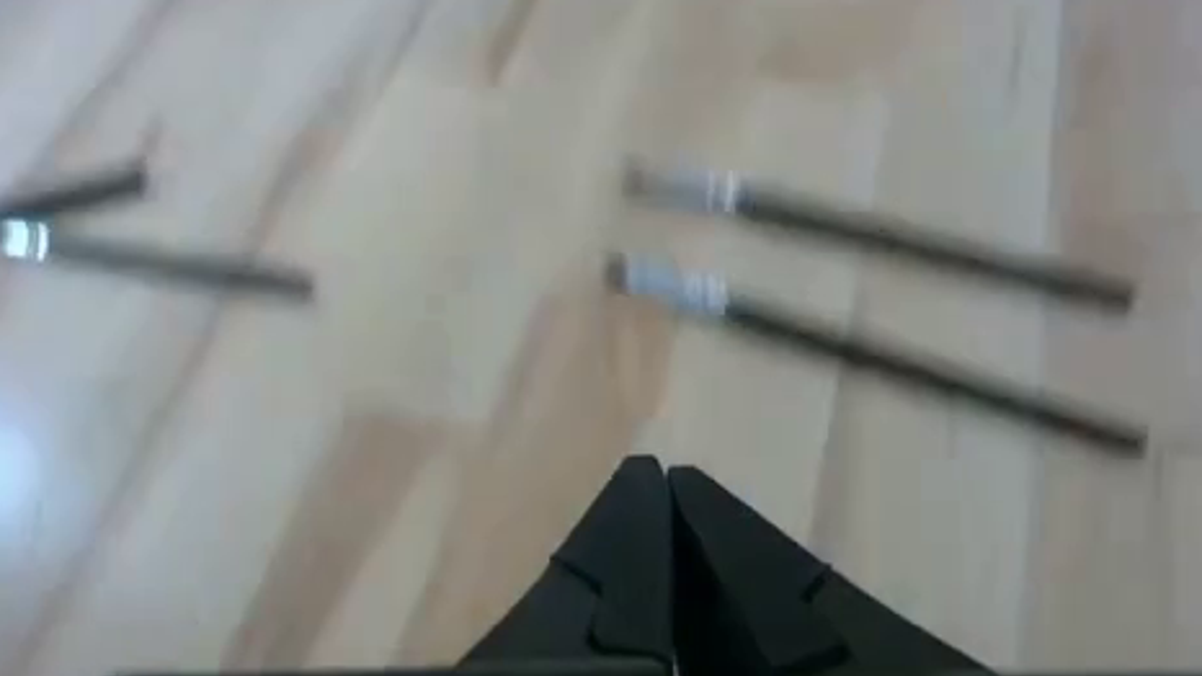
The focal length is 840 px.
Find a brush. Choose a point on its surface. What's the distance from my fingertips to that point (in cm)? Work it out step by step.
Where the fingertips would meet: pixel (675, 499), depth: about 11.0 cm
Brush: pixel (697, 295), depth: about 23.7 cm
Forward = object depth - fingertip depth = 23.7 - 11.0 = 12.7 cm
Right of the fingertips: about 1.8 cm
Down from the fingertips: about -3.5 cm
Straight-line distance = sqrt(forward^2 + right^2 + down^2) = sqrt(12.7^2 + 1.8^2 + (-3.5)^2) = 13.3 cm
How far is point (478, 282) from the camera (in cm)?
25.2
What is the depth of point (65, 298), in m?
0.277
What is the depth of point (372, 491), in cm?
22.2
